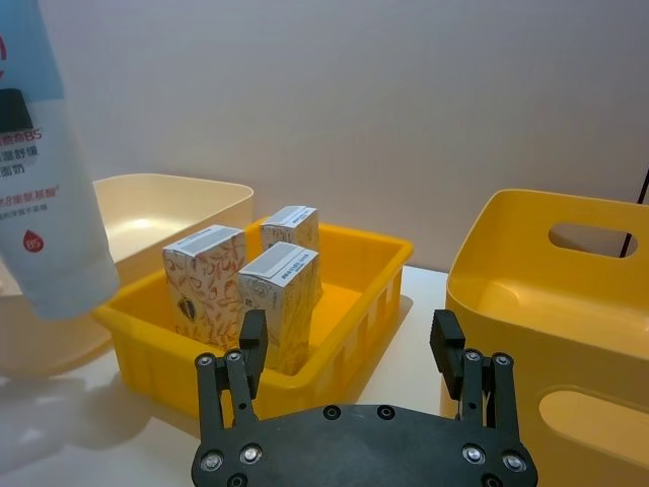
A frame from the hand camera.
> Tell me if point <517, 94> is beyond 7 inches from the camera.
yes
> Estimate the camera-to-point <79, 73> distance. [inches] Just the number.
24.9
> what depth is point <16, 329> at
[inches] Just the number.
11.7
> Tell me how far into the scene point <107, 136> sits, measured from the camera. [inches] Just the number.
26.0
